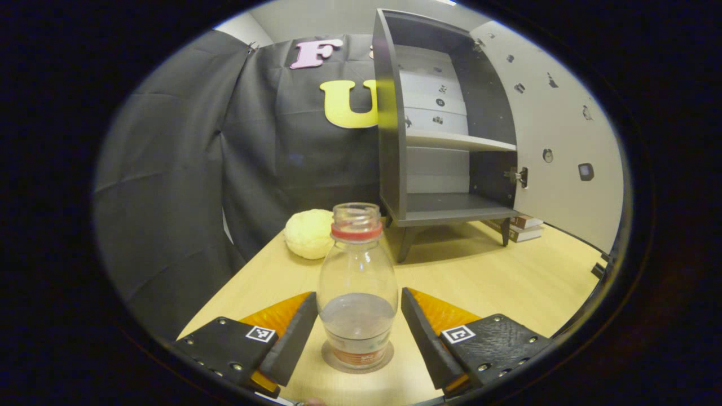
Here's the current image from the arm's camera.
camera-to-point at [263, 303] distance (m): 0.280
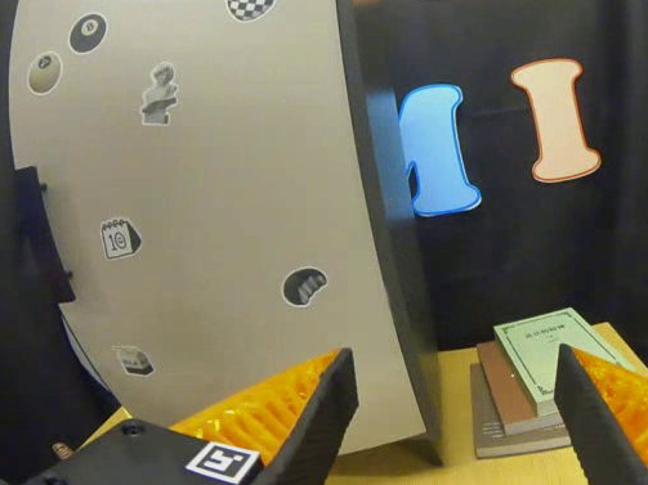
camera-to-point at [499, 395] distance (m): 0.611
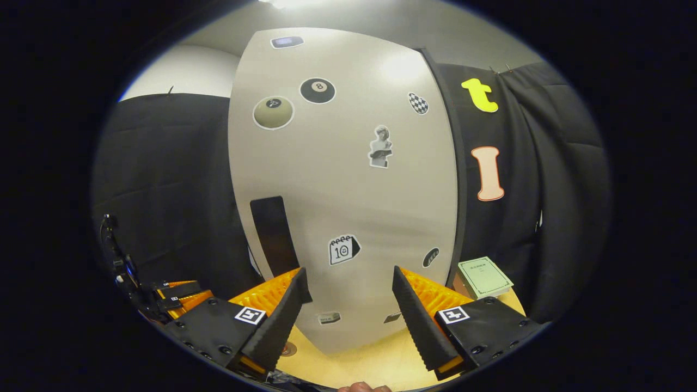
camera-to-point at [307, 216] distance (m): 0.194
